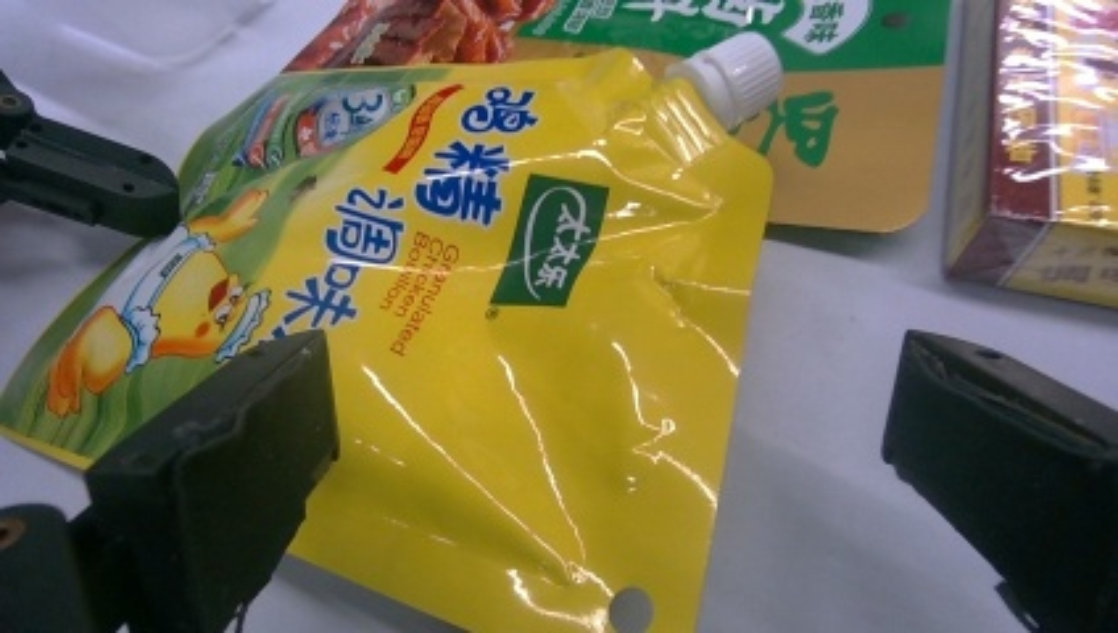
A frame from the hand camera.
- Tell me the move, in the camera's own directions (left/right, up/down, forward/back), that brings the small green badge at (552, 238) to where the white screw cap at (731, 69) is.
A: left: 2 inches; down: 2 inches; forward: 1 inch
B: right: 2 inches; down: 2 inches; forward: 1 inch
C: left: 2 inches; up: 2 inches; forward: 1 inch
D: right: 2 inches; up: 2 inches; forward: 1 inch
- D: right: 2 inches; up: 2 inches; forward: 1 inch
- Quick one: the small green badge narrower than 1.4 inches?
A: Yes
B: No
- A: Yes
